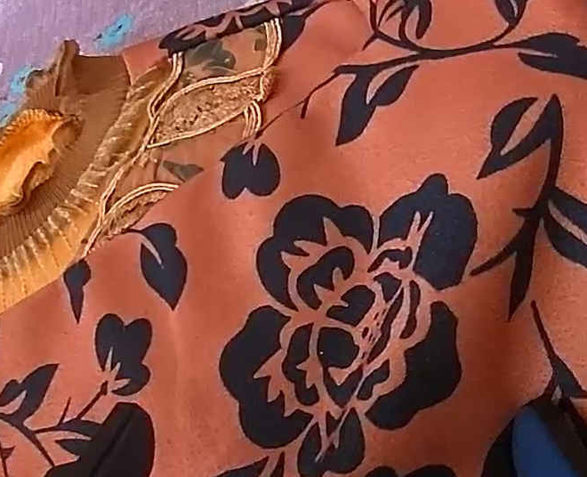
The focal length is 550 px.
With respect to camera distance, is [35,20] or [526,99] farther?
[35,20]

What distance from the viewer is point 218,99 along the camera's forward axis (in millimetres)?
195

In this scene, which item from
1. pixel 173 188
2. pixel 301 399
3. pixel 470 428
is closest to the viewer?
pixel 470 428

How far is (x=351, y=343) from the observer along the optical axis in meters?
0.130

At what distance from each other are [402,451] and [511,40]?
108mm

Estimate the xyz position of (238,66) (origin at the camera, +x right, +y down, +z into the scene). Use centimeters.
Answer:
(-2.1, -6.5, 20.0)

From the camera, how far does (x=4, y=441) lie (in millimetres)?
158

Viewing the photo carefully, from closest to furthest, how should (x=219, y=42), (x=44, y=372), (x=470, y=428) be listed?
(x=470, y=428) → (x=44, y=372) → (x=219, y=42)

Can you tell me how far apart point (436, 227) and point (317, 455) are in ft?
0.194

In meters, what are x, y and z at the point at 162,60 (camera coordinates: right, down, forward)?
(-0.055, -0.073, 0.214)

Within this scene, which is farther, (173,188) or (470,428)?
(173,188)

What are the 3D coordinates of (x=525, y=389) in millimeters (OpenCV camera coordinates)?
(50, 32, 107)

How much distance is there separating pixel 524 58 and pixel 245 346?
0.341ft

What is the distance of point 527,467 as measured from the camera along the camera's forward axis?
0.094 metres

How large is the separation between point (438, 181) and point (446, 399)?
5.1 cm

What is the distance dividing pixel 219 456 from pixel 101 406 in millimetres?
42

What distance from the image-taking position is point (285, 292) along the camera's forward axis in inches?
5.55

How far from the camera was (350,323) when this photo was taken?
5.18 inches

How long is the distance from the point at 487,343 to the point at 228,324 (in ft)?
0.224

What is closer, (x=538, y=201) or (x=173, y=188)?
(x=538, y=201)

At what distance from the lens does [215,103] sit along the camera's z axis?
194 mm

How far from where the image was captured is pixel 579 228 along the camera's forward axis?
10.7 centimetres

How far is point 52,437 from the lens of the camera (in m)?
0.151
